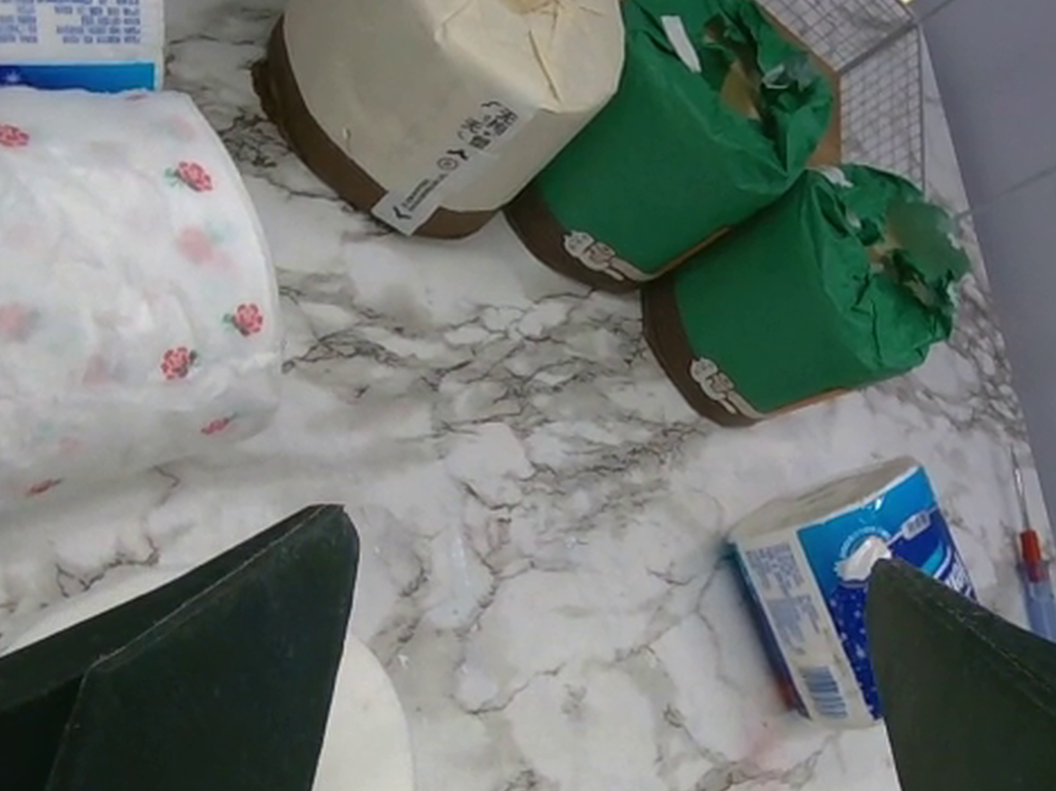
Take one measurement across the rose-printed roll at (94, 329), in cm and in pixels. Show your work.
Real span ≈ 10.4 cm
Edge pixels: (94, 96), (94, 477)
Span in pixels = 477 - 96 = 381 px
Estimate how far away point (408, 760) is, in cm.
23.1
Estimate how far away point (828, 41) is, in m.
0.724
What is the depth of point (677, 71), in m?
0.378
